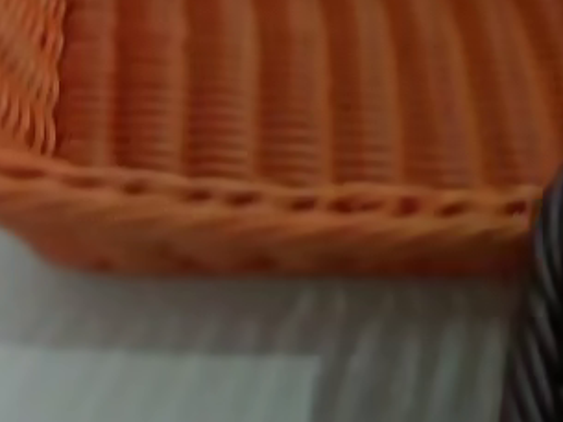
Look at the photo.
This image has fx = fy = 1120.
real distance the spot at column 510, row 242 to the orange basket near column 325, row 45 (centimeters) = 15
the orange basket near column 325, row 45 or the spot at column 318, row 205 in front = spot at column 318, row 205
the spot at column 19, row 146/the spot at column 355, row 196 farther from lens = spot at column 19, row 146
